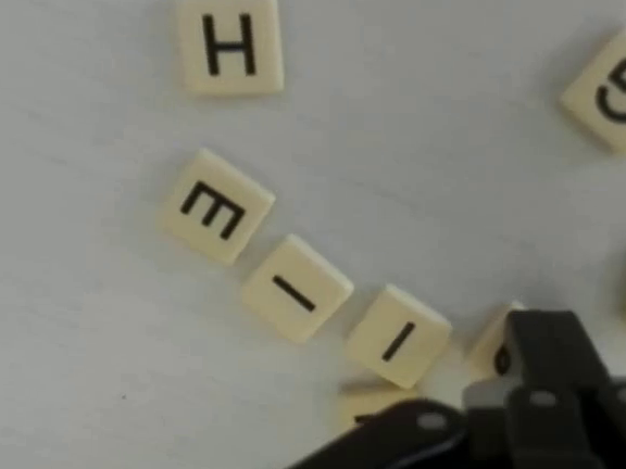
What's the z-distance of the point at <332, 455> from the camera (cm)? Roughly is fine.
Roughly 11 cm.
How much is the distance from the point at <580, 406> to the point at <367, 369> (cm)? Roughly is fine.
Roughly 6 cm.
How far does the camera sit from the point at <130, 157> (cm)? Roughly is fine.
Roughly 17 cm.
